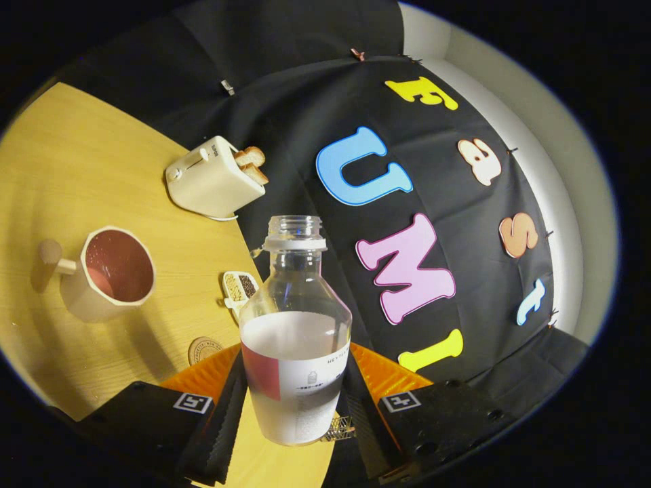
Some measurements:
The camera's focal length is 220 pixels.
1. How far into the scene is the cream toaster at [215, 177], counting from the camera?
37.5 centimetres
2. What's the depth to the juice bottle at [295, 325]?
9.4 centimetres
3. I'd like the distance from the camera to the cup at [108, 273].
14.2 centimetres
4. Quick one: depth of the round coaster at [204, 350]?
26.0 centimetres
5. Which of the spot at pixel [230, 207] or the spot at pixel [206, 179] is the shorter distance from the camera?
The spot at pixel [206, 179]
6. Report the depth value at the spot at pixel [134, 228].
25.8 centimetres
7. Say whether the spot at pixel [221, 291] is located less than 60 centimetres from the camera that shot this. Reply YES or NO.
YES
